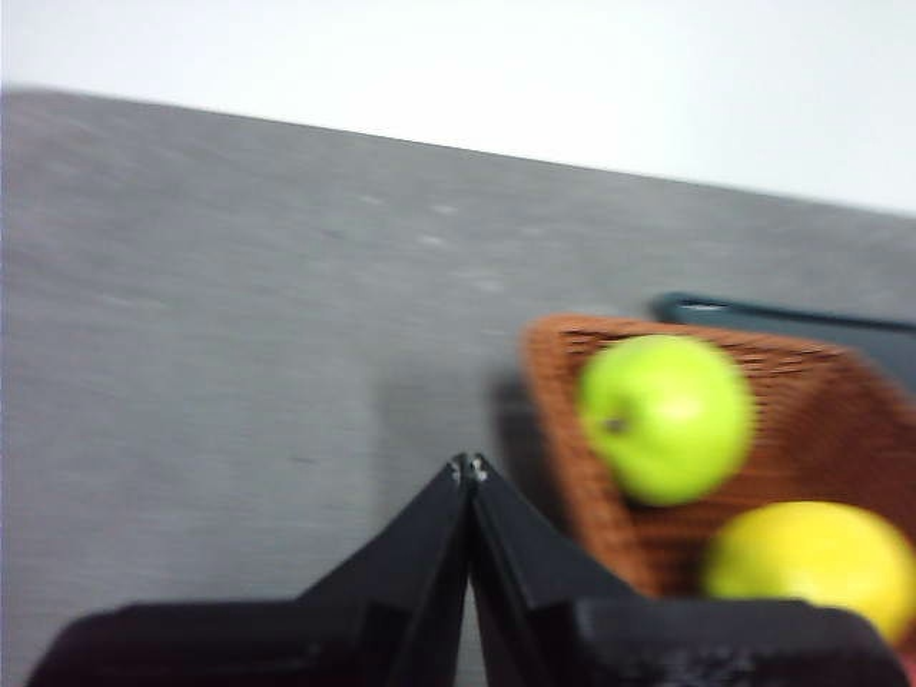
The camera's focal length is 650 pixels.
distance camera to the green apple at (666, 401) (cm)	25
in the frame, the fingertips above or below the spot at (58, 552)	above
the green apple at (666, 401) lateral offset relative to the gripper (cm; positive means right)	8
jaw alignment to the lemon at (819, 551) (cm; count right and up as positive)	12, -7
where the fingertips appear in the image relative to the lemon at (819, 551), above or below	above
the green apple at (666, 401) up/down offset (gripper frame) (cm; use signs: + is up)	-4
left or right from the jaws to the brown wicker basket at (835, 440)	right
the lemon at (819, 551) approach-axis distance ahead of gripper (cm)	7
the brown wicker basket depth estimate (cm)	34
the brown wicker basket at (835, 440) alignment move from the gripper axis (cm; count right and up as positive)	19, -9
